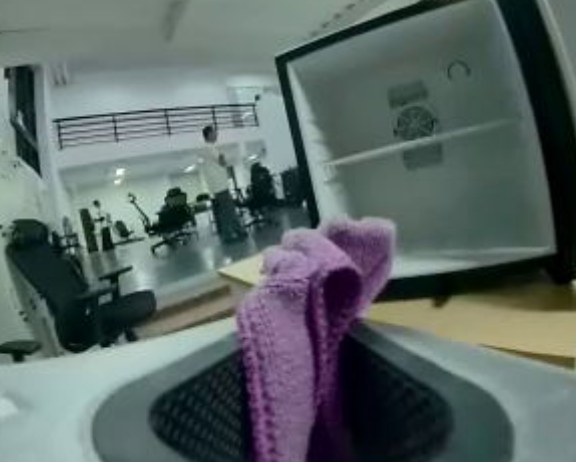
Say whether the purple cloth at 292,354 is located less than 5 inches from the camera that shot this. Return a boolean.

True

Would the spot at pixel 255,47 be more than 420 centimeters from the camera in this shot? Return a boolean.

False

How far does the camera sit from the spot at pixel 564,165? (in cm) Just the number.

30.1

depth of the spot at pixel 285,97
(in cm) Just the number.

51.3

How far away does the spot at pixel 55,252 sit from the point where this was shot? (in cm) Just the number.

168.9

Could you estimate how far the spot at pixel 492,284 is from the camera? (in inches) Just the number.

17.8

